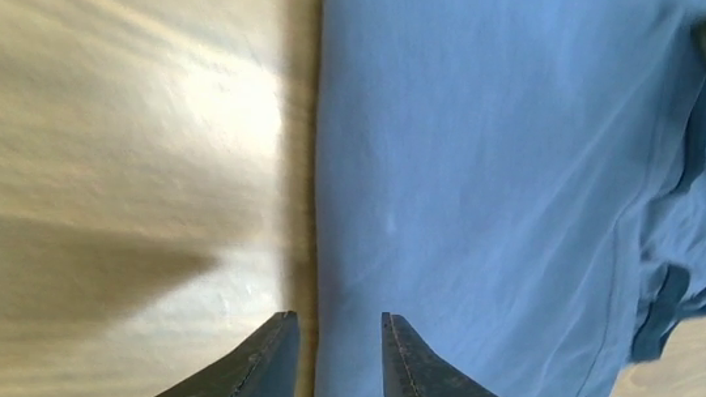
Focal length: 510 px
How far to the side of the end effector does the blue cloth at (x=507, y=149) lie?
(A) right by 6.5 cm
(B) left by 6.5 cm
(A) right by 6.5 cm
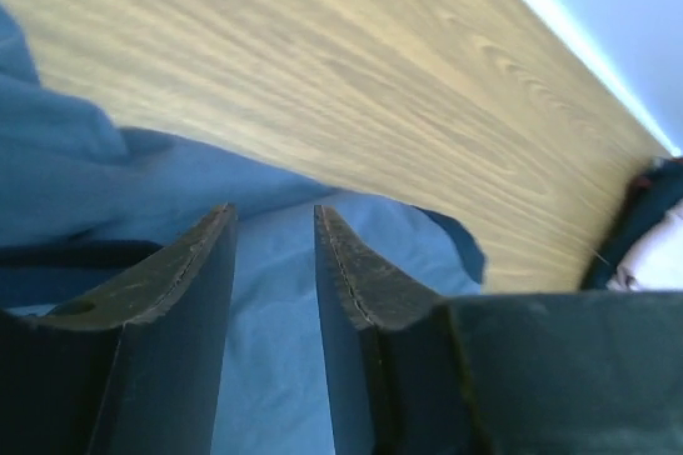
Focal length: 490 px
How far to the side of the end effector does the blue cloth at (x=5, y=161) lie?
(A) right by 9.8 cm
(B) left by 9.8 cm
(B) left by 9.8 cm
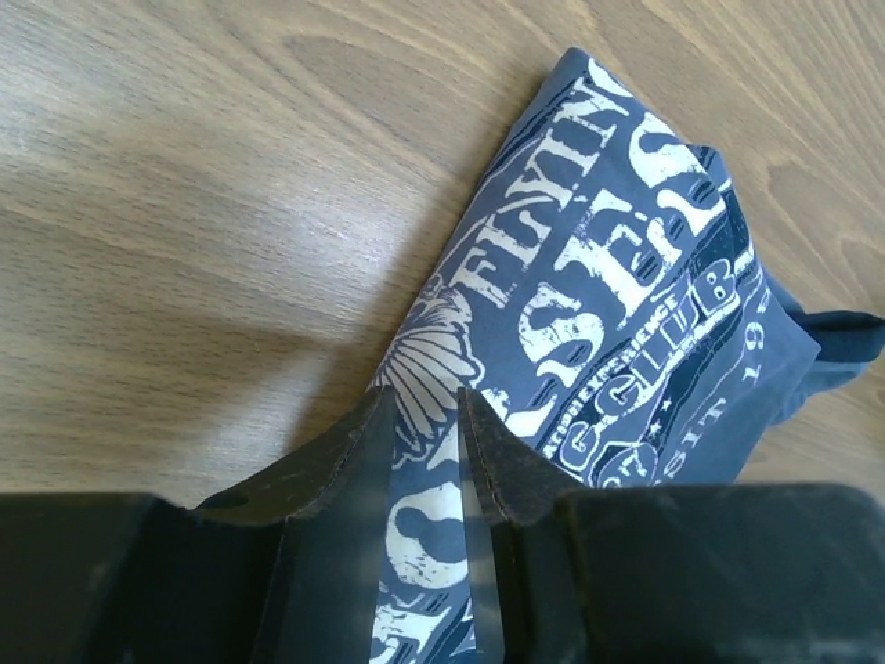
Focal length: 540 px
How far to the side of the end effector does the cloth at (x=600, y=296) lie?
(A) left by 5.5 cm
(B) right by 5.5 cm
(B) right by 5.5 cm
